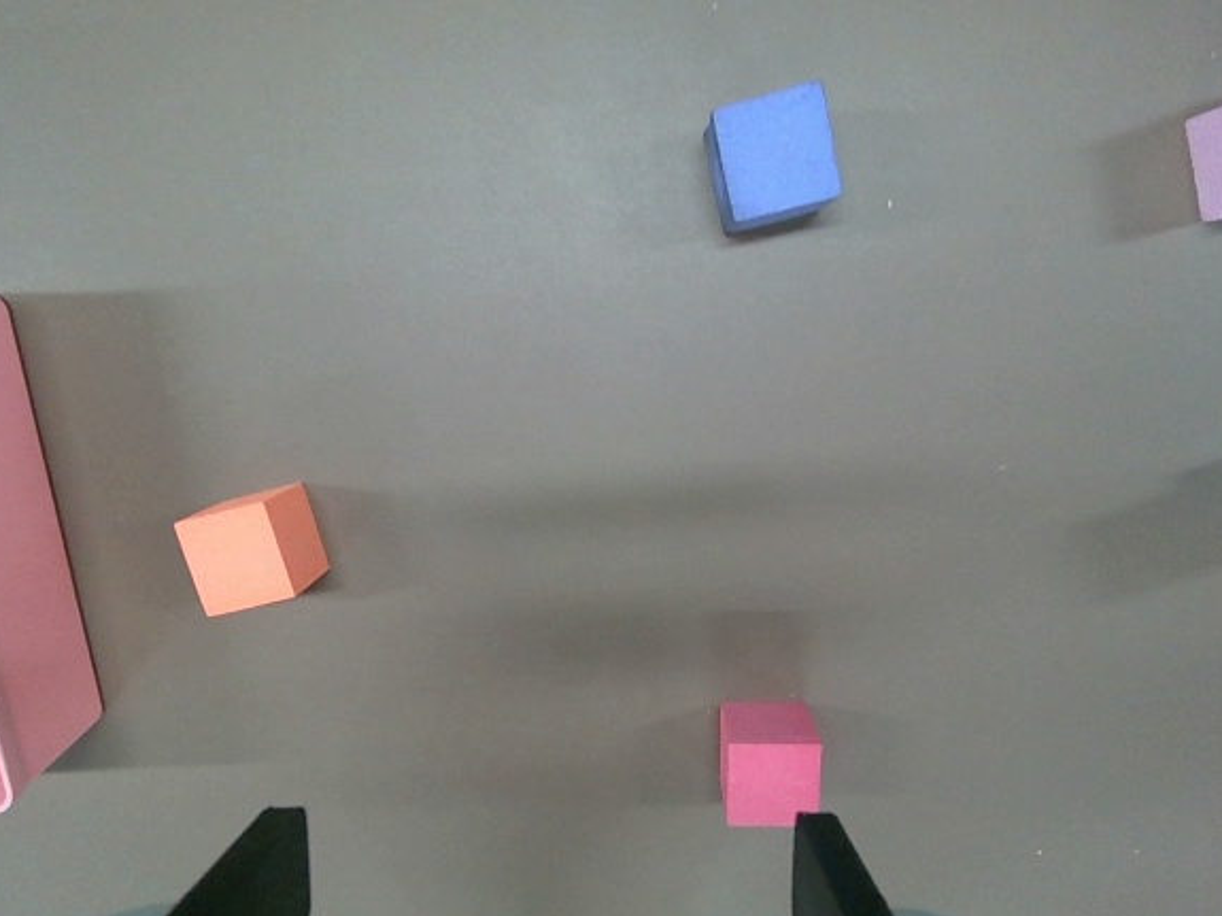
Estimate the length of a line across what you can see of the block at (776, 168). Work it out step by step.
Real span ≈ 6.3 cm
Opposite edges: (758, 98), (789, 220)
Span in the image = √((789 - 758)² + (220 - 98)²) = 126 px
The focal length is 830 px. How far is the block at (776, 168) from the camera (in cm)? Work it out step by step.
Depth = focal length · real span / span in the image = 830 · 6.3 / 126 = 41.5 cm
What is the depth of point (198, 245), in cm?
51.4
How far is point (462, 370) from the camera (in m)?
0.524
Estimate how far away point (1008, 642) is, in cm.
55.1
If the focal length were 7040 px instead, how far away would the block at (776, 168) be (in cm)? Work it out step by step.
Depth = focal length · real span / span in the image = 7040 · 6.3 / 126 = 352.0 cm
